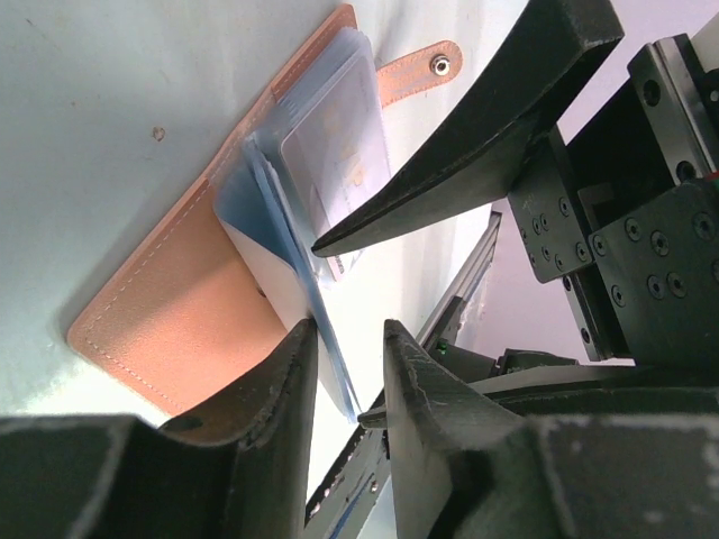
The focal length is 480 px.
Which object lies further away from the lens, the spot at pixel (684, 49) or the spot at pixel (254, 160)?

the spot at pixel (254, 160)

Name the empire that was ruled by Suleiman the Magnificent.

The Ottoman Empire

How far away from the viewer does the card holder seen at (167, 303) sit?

14.7 cm

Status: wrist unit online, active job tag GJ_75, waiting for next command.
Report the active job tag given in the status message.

GJ_75

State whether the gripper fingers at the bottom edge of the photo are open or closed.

Partly open

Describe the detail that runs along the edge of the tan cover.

A line of light stitching

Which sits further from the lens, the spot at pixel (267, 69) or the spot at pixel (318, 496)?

the spot at pixel (318, 496)

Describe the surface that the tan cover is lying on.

A smooth, whitish flat surface

